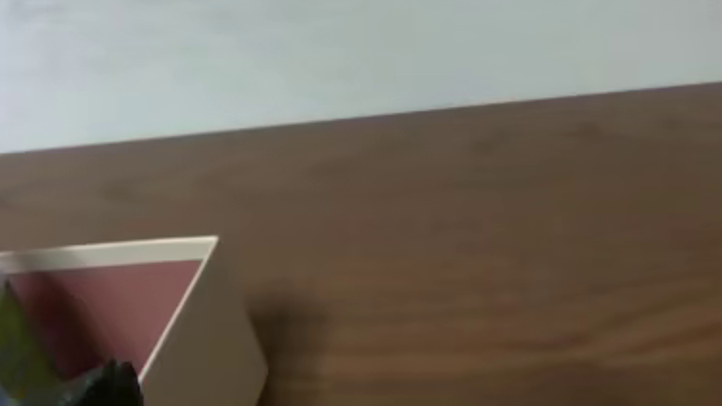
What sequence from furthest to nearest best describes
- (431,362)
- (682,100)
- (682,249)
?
(682,100)
(682,249)
(431,362)

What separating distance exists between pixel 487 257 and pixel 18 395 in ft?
0.856

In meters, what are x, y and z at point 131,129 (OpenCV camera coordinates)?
(-0.233, -0.077, 0.676)

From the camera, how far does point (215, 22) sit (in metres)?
0.600

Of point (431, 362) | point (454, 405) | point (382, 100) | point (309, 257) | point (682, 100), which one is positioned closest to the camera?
point (454, 405)

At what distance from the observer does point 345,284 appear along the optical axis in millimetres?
406

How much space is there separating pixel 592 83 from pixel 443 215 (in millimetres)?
243

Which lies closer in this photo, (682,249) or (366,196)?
(682,249)

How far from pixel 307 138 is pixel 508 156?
20.1 cm

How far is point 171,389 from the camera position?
9.61 inches

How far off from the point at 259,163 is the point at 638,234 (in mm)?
338

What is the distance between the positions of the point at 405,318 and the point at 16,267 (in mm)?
200

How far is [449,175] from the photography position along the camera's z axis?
1.644 ft

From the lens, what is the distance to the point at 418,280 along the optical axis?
0.393 meters

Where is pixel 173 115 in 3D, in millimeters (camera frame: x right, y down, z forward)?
(-187, -89, 660)

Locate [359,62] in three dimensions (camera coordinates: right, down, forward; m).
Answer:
(0.000, -0.136, 0.601)

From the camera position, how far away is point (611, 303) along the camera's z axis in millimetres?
339

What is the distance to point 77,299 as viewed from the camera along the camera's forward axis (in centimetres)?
33.3

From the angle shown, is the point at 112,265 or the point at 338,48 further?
the point at 338,48

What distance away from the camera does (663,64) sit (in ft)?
1.833

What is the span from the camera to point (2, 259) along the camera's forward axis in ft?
1.078

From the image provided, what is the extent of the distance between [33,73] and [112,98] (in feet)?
0.249

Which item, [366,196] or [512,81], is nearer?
[366,196]
